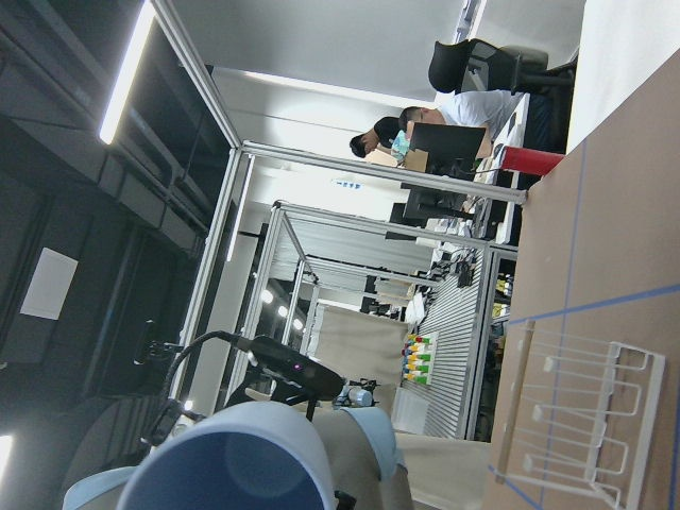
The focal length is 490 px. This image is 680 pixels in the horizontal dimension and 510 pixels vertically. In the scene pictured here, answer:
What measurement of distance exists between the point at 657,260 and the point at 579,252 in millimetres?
297

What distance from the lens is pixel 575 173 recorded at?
1144mm

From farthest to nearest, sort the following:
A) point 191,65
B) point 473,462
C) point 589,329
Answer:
point 473,462 > point 191,65 > point 589,329

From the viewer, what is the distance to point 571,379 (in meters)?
0.96

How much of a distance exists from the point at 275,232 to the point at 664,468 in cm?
180.2

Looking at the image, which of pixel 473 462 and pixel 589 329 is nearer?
pixel 589 329

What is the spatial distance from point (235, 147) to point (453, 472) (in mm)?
1326

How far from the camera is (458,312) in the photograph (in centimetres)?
235.2

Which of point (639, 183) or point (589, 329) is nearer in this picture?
point (639, 183)

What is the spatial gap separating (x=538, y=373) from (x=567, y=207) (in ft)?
1.29

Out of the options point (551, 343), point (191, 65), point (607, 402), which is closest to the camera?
point (607, 402)

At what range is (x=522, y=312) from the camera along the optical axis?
1.34 metres

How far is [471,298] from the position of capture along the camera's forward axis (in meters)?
2.15

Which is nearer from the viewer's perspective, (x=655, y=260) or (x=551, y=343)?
(x=655, y=260)

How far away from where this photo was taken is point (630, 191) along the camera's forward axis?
87.0 centimetres

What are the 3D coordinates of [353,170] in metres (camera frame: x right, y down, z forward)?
(0.041, -0.263, 1.554)

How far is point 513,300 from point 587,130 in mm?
518

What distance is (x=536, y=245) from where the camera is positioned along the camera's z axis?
1337 millimetres

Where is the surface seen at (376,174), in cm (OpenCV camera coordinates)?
(11.5, -24.7, 154.1)

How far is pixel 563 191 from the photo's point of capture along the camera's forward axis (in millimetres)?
1201

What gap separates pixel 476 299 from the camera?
2.06 m

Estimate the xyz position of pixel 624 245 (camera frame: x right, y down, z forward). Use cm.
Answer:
(49.7, -1.3, 85.6)

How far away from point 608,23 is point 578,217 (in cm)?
66.5
